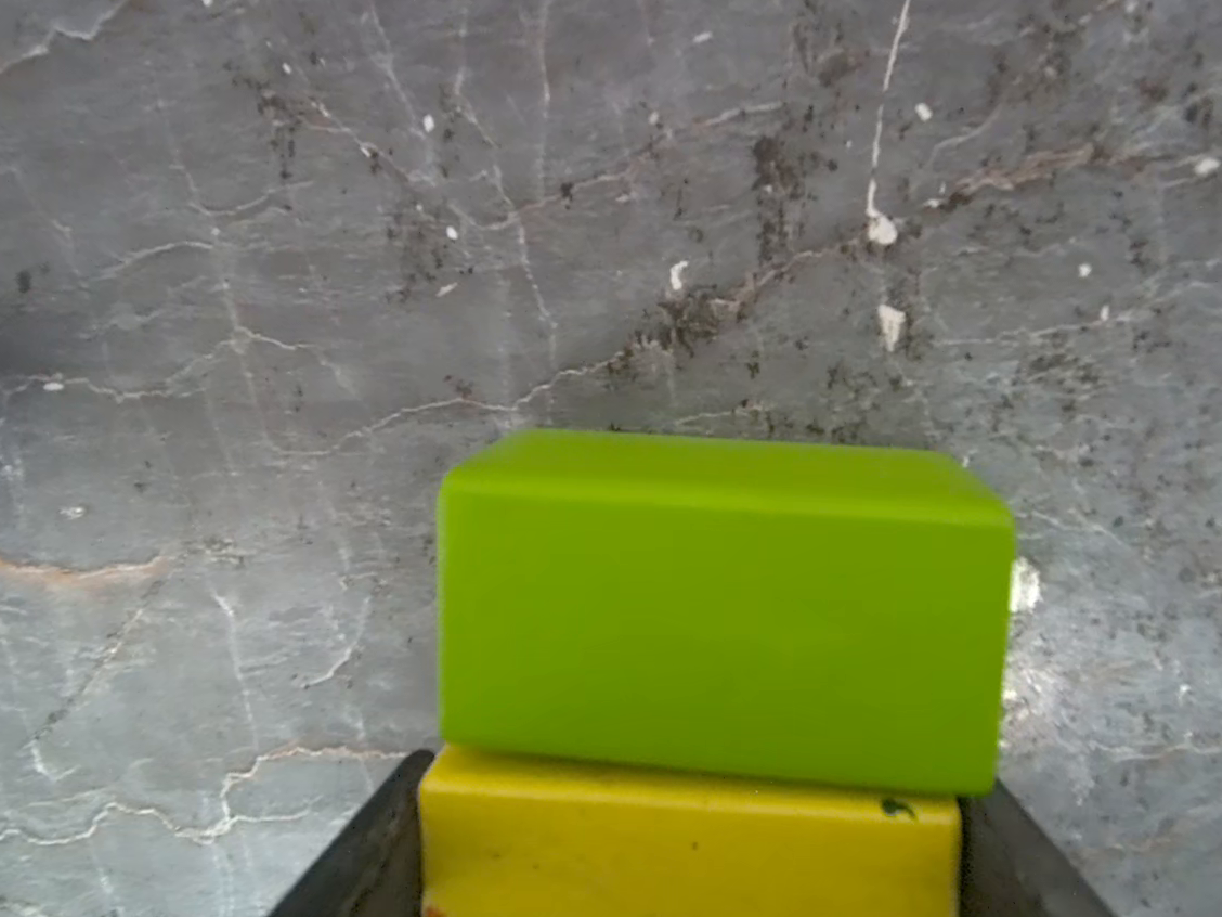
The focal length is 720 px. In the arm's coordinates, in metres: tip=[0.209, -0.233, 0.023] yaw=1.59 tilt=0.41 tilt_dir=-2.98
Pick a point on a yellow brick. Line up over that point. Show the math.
Yellow brick: pixel (691, 903)
Where the gripper would land: (687, 799)
Gap right in the picture ≈ 0.002 m
Gap up in the picture ≈ 0.002 m
Picture right, in the arm's axes = (cos(yaw), sin(yaw)) = (cos(1.59), sin(1.59)) = (-0.019, 1.000)
Picture up, in the arm's axes = (-sin(yaw), cos(yaw)) = (-1.000, -0.019)
Move = gap right × picture right + gap up × picture up = 0.002 × (-0.019, 1.000) + 0.002 × (-1.000, -0.019) = (-0.002, 0.002) m
New position = tip + move = (0.209, -0.233) + (-0.002, 0.002) = (0.207, -0.231) m
Distance to move = √((-0.002)² + 0.002²) = 0.003 m
Lined up already (within 0.02 m)? 0.003 < 0.02, so yes
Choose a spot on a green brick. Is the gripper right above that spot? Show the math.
Green brick: pixel (724, 612)
Where the gripper would land: (687, 799)
Gap right in the picture ≈ 0.006 m
Gap up in the picture ≈ 0.031 m
Picture right, in the arm's axes = (cos(yaw), sin(yaw)) = (cos(1.59), sin(1.59)) = (-0.019, 1.000)
Picture up, in the arm's axes = (-sin(yaw), cos(yaw)) = (-1.000, -0.019)
Move = gap right × picture right + gap up × picture up = 0.006 × (-0.019, 1.000) + 0.031 × (-1.000, -0.019) = (-0.031, 0.005) m
New position = tip + move = (0.209, -0.233) + (-0.031, 0.005) = (0.178, -0.228) m
Distance to move = √((-0.031)² + 0.005²) = 0.031 m
Lined up (within 0.02 m)? 0.031 ≥ 0.02, so no
